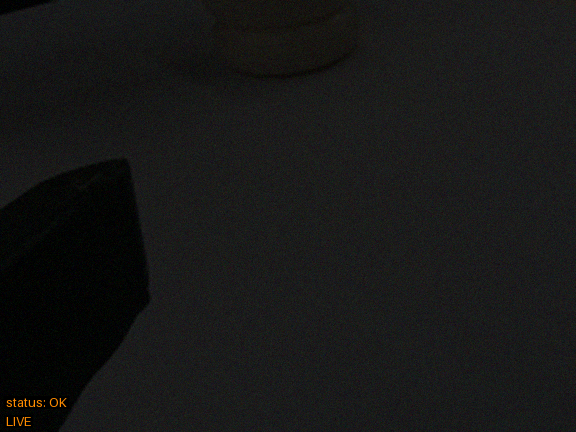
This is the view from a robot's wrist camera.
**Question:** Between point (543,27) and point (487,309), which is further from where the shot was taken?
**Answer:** point (543,27)

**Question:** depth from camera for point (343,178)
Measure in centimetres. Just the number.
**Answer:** 26.1

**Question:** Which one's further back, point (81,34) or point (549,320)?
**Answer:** point (81,34)

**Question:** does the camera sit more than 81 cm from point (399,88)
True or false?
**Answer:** False

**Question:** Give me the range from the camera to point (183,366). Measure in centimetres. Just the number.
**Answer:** 18.9

